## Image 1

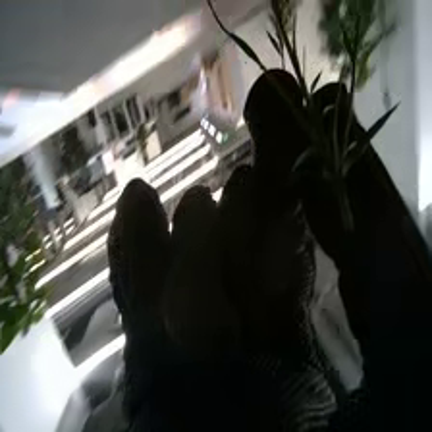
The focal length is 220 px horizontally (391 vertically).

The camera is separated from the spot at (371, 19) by 2.4 m.
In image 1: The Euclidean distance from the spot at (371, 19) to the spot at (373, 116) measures 0.7 m.
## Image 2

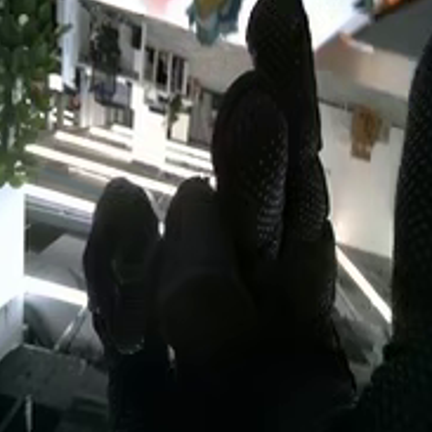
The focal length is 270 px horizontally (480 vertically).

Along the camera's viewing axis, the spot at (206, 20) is 0.2 m out.
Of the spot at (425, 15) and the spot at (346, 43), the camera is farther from the spot at (346, 43).
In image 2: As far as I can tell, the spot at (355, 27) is 0.2 m from the camera.
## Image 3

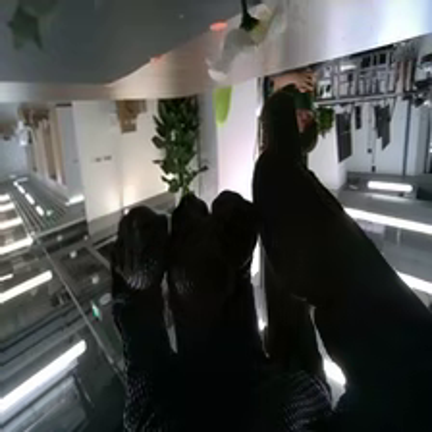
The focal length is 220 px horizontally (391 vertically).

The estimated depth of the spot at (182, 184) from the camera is 3.0 m.
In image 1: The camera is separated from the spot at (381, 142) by 2.7 m.
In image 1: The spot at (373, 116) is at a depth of 2.8 m.
